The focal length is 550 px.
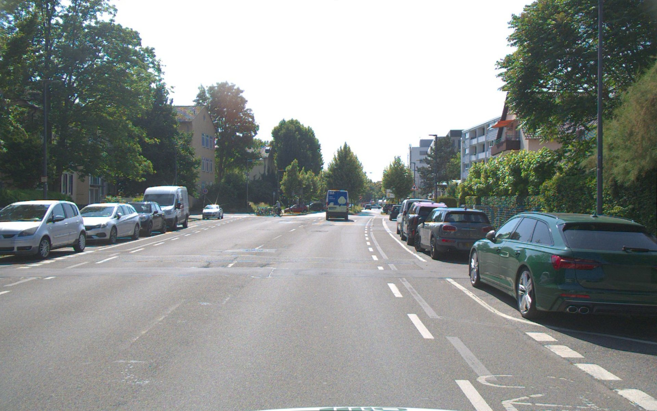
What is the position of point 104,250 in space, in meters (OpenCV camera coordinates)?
(-7.03, 1.42, 16.93)

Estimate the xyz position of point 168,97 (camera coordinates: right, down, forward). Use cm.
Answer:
(-1677, -1011, 5619)

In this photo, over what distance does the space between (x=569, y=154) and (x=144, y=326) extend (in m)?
20.4

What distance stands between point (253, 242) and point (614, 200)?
1179 cm

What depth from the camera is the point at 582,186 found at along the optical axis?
17146mm

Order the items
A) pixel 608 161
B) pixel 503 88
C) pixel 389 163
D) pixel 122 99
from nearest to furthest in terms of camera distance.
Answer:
pixel 608 161
pixel 503 88
pixel 122 99
pixel 389 163

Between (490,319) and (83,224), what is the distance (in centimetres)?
1439

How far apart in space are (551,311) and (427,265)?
19.3 ft

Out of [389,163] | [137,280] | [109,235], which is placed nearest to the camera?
[137,280]

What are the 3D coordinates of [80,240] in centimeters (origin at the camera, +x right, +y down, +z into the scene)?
(-798, 116, 1740)

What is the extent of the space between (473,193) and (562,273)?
33.7 meters

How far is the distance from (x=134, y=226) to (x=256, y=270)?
13.0 meters

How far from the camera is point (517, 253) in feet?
28.1

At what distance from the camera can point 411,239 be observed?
2138cm

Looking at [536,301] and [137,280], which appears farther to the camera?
[137,280]

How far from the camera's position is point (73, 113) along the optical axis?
3403cm

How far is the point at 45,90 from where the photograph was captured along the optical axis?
35888 mm

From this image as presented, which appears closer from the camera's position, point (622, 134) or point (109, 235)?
point (622, 134)

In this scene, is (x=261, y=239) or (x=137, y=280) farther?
(x=261, y=239)

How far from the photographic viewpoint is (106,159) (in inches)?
1377

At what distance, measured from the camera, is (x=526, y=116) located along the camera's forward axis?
21.7 meters

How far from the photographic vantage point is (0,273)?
38.1 ft

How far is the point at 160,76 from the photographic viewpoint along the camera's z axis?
5649 cm
